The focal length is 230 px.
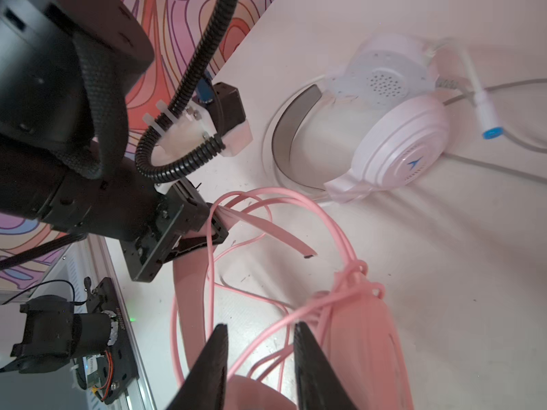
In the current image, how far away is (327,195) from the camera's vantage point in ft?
1.05

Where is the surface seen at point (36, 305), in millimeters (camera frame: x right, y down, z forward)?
(-327, 130, 298)

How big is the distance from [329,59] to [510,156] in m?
0.28

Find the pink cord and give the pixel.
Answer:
(260, 336)

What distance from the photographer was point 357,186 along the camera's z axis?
25.3 cm

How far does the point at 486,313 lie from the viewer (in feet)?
0.72

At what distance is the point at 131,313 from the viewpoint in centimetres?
40.3

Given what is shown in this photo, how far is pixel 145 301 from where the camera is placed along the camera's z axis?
0.40 metres

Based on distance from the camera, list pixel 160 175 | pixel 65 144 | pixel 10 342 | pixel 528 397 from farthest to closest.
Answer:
pixel 10 342
pixel 528 397
pixel 160 175
pixel 65 144

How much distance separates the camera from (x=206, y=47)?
5.26 inches

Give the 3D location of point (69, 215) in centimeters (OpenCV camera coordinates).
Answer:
(-12.6, 0.6, 13.5)

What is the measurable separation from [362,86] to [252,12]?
0.44m

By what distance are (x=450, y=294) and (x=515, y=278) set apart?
0.05 m

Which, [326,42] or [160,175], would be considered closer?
[160,175]

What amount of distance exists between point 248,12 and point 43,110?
0.63 meters

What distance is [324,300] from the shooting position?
0.13m

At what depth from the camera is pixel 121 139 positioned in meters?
0.10

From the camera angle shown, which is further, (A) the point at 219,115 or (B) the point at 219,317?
(B) the point at 219,317
